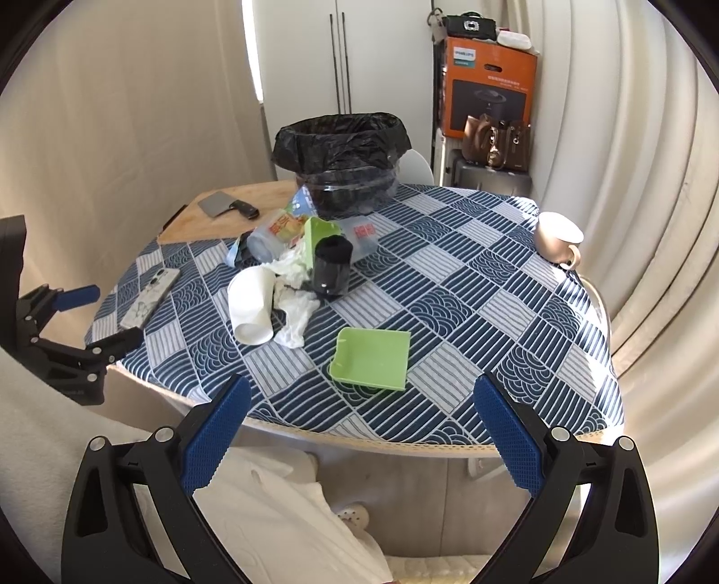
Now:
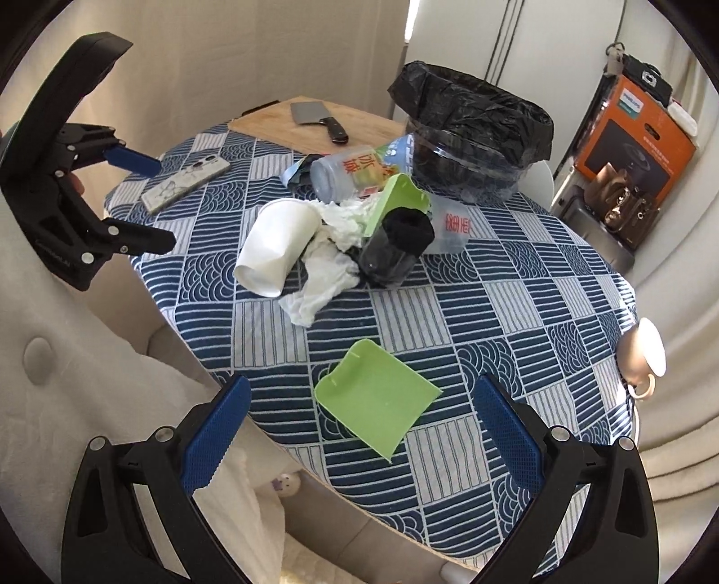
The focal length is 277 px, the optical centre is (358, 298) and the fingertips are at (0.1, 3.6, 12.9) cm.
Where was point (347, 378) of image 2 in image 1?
[346, 358]
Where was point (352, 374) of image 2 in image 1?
[348, 353]
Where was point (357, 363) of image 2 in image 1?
[347, 344]
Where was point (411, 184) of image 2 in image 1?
[321, 221]
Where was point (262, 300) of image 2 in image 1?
[262, 346]
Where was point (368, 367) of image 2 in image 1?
[355, 345]
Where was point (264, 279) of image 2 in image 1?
[257, 328]
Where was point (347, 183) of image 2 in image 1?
[277, 242]
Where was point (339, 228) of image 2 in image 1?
[289, 273]
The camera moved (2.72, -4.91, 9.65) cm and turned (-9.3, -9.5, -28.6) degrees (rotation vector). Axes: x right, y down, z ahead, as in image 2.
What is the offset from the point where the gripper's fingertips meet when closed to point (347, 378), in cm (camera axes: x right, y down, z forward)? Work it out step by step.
Same point in image 1: (346, 358)
Lens distortion: small
With the camera's turn undone = (346, 358) rotated by (9.3, 9.5, 28.6) degrees = (374, 312)
Parallax in y = 312 − 378 = -66 px
Pixels from centre = 312 − 298 = 14 px
Depth = (focal length × move down − pixels from centre × move ahead) / parallax = (277 × (-4.91) − 14 × 9.65) / (-66) = (-1360.07 − 135.1) / (-66) = -1495.17 / (-66) = 22.7 cm
Right of the camera ≈ -0.9 cm
Down from the camera ≈ 6.8 cm
Offset = (right, down, depth) − fingertips = (-0.9, 6.8, 22.7) − (0.1, 3.6, 12.9) = (-1.0, 3.2, 9.8) cm
Between the fingers? no
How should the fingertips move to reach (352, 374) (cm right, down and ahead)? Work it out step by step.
Same point in image 1: (348, 353)
Lens distortion: small
With the camera's turn undone = (348, 353) rotated by (9.3, 9.5, 28.6) degrees = (378, 309)
Parallax in y = 309 − 374 = -65 px
Pixels from centre = 309 − 298 = 11 px
Depth = (focal length × move down − pixels from centre × move ahead) / parallax = (277 × (-4.91) − 11 × 9.65) / (-65) = (-1360.07 − 106.15) / (-65) = -1466.22 / (-65) = 22.6 cm
Right of the camera ≈ -0.5 cm
Down from the camera ≈ 6.4 cm
Offset = (right, down, depth) − fingertips = (-0.5, 6.4, 22.6) − (0.1, 3.6, 12.9) = (-0.6, 2.8, 9.7) cm
Between the fingers? no
